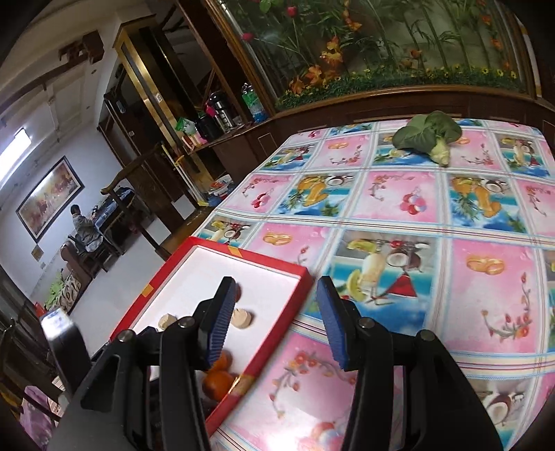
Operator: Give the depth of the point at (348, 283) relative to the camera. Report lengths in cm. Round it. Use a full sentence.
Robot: Along the camera's viewing axis, the point at (348, 283) is 21cm out.
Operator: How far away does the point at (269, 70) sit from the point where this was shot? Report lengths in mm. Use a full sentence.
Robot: Along the camera's viewing axis, the point at (269, 70) is 1157mm out.
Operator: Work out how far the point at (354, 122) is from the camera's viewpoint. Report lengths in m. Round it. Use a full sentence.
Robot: The camera is separated from the point at (354, 122) by 1.07m.
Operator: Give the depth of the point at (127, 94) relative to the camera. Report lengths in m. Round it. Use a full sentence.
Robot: The distance between the lens and the point at (127, 94) is 2.47m.
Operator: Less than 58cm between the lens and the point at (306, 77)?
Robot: No.
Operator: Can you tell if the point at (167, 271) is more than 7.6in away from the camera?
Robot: Yes.
